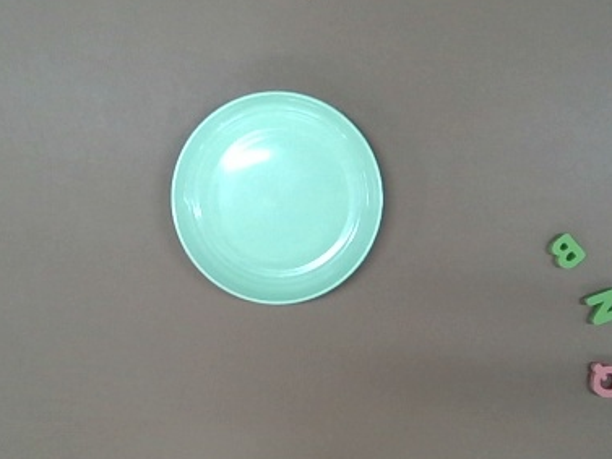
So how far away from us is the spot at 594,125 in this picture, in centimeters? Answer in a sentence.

In this image, the depth of the spot at 594,125 is roughly 60 centimeters.

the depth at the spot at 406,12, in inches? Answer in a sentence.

The estimated depth of the spot at 406,12 from the camera is 24 inches.

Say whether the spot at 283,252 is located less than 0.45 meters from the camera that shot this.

no

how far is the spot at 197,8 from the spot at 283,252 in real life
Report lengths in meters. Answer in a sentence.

The 3D distance between the spot at 283,252 and the spot at 197,8 comes to 0.25 meters.

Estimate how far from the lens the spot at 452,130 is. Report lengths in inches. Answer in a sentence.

The depth of the spot at 452,130 is 24 inches.

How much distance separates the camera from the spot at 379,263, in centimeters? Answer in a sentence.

Along the camera's viewing axis, the spot at 379,263 is 62 centimeters out.

